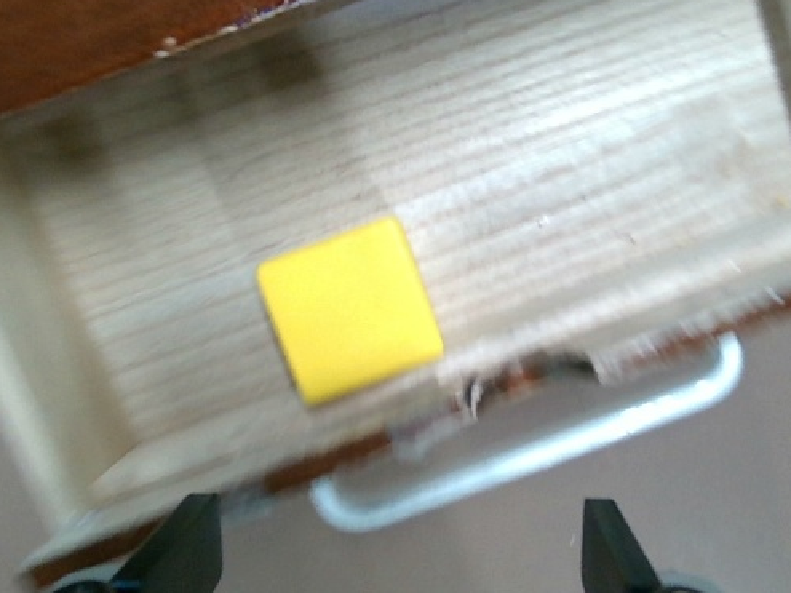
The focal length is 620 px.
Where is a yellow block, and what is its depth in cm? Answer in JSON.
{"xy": [345, 301], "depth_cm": 20.3}
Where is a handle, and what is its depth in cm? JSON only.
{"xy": [374, 494], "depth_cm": 23.7}
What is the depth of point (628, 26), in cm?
24.7
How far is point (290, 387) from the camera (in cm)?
25.3
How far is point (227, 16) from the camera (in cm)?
15.6
